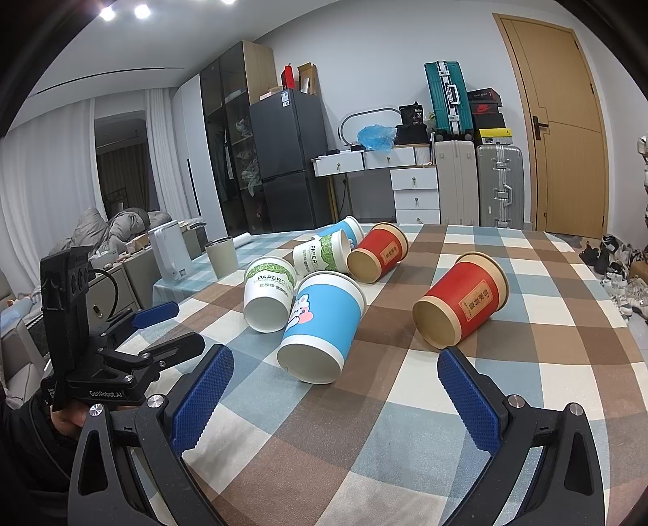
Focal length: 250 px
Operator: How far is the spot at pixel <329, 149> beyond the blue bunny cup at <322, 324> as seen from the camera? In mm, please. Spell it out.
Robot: two thousand two hundred fifty-three millimetres
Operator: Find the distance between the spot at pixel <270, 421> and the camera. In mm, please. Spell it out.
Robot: one hundred eighty-two millimetres
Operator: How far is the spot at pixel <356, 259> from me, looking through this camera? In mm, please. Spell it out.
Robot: three hundred eighty-two millimetres
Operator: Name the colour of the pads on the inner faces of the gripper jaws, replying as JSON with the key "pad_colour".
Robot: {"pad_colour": "blue"}
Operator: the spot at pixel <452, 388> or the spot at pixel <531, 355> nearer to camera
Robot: the spot at pixel <452, 388>
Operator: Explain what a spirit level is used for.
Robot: A spirit level is used to check whether a surface is perfectly horizontal or vertical.
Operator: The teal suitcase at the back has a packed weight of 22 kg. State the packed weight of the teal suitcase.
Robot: The teal suitcase has a packed weight of 22 kg.
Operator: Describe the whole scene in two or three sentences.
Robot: Several paper cups lie on their sides on a table with a checked cloth, with black gripper jaws reaching in from the bottom of the view. Behind the table is a living space with a dark fridge, a white desk with drawers, stacked suitcases and a closed door. Pale curtains hang on the left, and shoes are gathered on the floor at the right.
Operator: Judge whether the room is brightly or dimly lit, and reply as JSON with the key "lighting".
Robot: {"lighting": "bright"}
